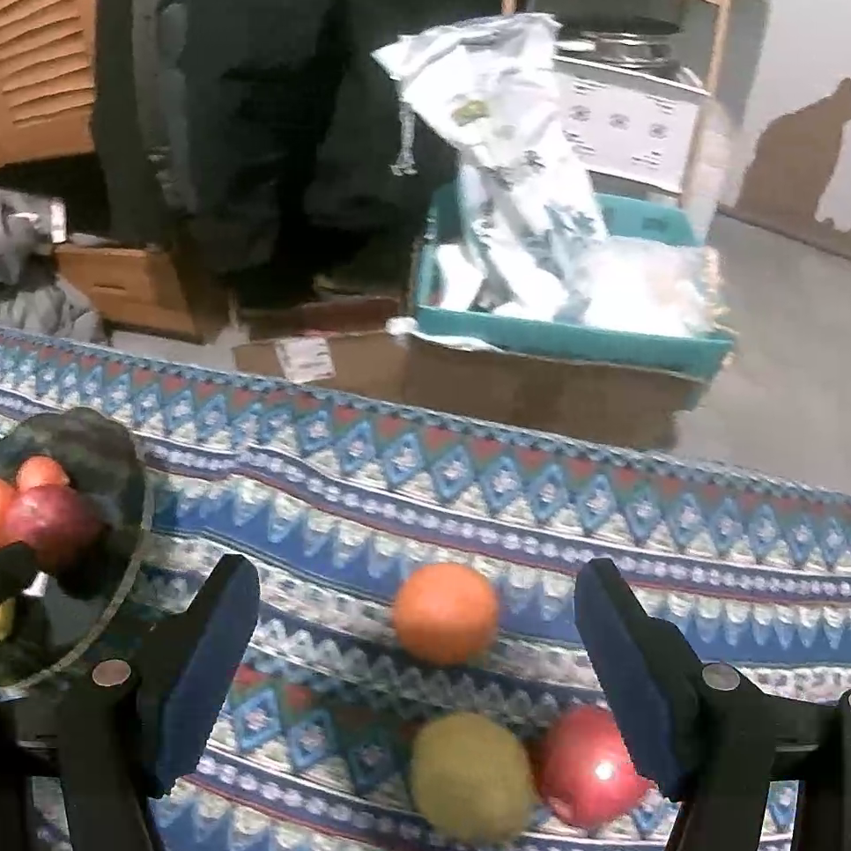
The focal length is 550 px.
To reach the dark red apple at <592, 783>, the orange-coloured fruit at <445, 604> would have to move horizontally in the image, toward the right.
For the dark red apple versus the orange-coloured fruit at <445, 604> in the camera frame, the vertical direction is down.
